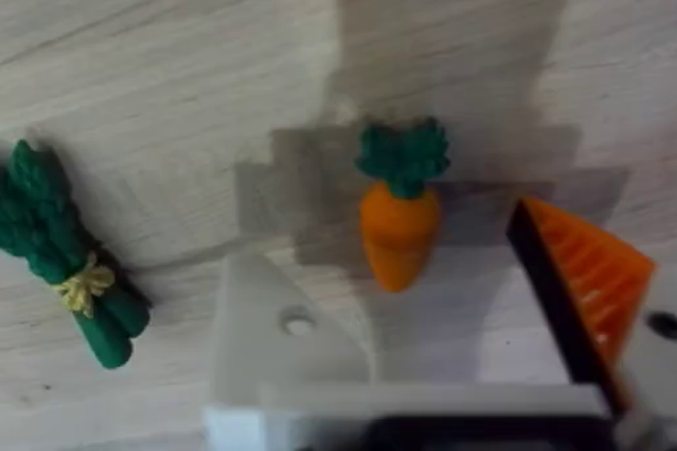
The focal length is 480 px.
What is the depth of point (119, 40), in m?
0.159
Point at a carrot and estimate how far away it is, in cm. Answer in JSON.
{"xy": [401, 160], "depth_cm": 16.2}
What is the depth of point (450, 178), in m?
0.187
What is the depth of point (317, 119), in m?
0.174
